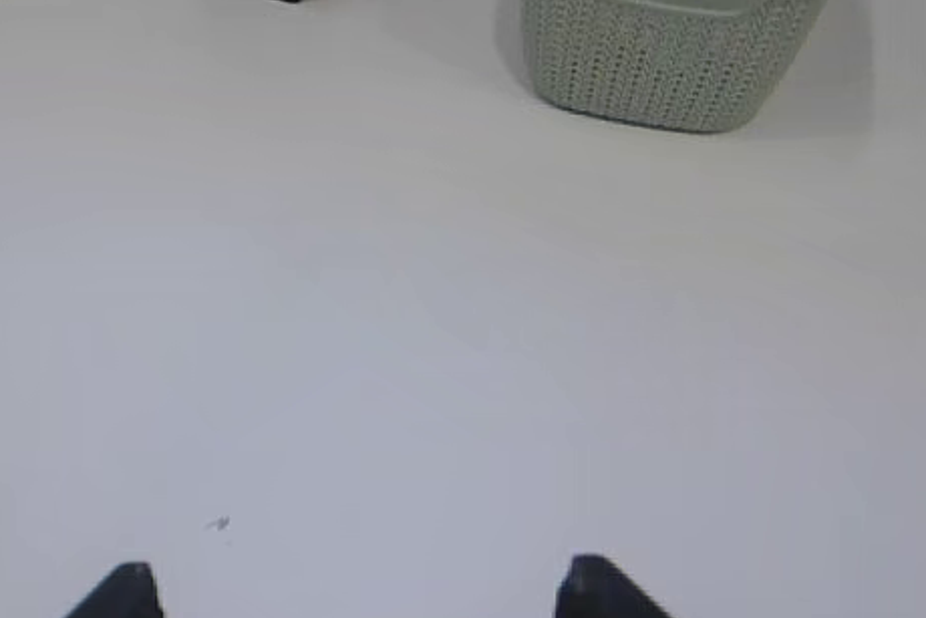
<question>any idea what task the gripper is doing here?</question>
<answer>Unclear, gripper looks empty over the table</answer>
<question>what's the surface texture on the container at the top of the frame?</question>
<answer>It has a knit-like woven pattern with rows of small holes.</answer>
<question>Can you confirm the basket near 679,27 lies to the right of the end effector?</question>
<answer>yes</answer>
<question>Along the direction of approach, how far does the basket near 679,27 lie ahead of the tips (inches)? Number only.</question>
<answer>15.6</answer>
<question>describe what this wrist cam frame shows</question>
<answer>A mostly bare whitish surface with a grey-green basket partly cut off at the top, a bit of something black at the top edge, a small dark mark at lower left, and two dark gripper tips at the bottom.</answer>
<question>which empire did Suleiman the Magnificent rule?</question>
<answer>The Ottoman Empire</answer>
